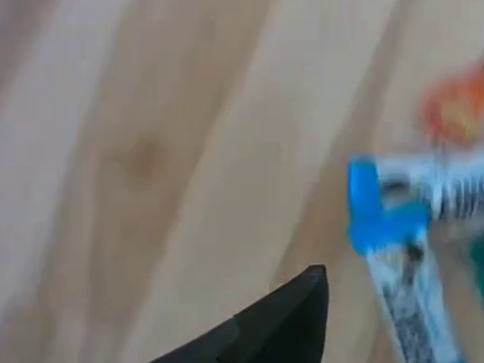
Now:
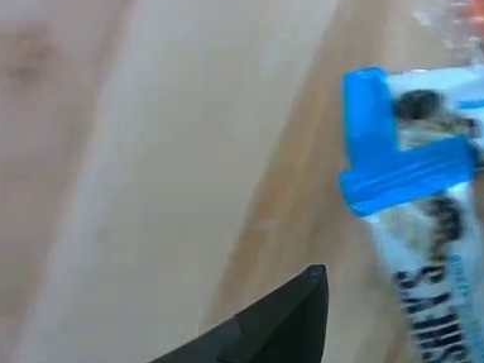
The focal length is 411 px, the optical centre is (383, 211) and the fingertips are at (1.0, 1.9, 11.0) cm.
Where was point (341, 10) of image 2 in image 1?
[345, 126]
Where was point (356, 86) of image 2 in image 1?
[356, 171]
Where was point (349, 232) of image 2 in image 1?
[350, 260]
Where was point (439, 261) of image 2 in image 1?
[409, 278]
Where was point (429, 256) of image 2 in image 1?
[403, 275]
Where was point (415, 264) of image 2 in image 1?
[394, 281]
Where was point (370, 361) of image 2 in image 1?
[364, 345]
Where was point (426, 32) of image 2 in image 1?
[397, 135]
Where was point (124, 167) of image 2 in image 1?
[203, 222]
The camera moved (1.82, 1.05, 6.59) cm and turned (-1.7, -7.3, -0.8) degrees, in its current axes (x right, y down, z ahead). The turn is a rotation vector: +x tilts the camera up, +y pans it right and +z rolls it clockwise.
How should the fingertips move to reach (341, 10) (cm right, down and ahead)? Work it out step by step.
In image 1: (345, 126)
Lens distortion: small
Corrected for the turn = (345, 126) rotated by (1.7, 7.3, 0.8) degrees = (399, 113)
Parallax in y = 113 − 10 = 103 px
Pixels from centre = 113 − 211 = -98 px
Depth = (focal length × move down − pixels from centre × move ahead) / parallax = (411 × 1.05 − (-98) × 6.59) / 103 = (431.55 − (-645.82)) / 103 = 1077.37 / 103 = 10.5 cm
Right of the camera = (x − centre x) × depth / focal length = (341 − 383) × 10.5 / 411 = -1.1 cm
Down from the camera = (y − centre y) × depth / focal length = (10 − 211) × 10.5 / 411 = -5.1 cm
From the fingertips = (right, down, depth) − fingertips = (-1.1, -5.1, 10.5) − (1.0, 1.9, 11.0) = (-2.1, -7.0, -0.5) cm
If I closed now, would that point be between the fingertips? no
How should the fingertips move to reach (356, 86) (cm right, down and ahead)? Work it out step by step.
In image 1: (356, 171)
Lens distortion: small
Corrected for the turn = (356, 171) rotated by (1.7, 7.3, 0.8) degrees = (409, 159)
Parallax in y = 159 − 86 = 73 px
Pixels from centre = 159 − 211 = -52 px
Depth = (focal length × move down − pixels from centre × move ahead) / parallax = (411 × 1.05 − (-52) × 6.59) / 73 = (431.55 − (-342.68)) / 73 = 774.23 / 73 = 10.6 cm
Right of the camera = (x − centre x) × depth / focal length = (356 − 383) × 10.6 / 411 = -0.7 cm
Down from the camera = (y − centre y) × depth / focal length = (86 − 211) × 10.6 / 411 = -3.2 cm
From the fingertips = (right, down, depth) − fingertips = (-0.7, -3.2, 10.6) − (1.0, 1.9, 11.0) = (-1.7, -5.1, -0.4) cm
If I closed now, would that point be between the fingertips? no
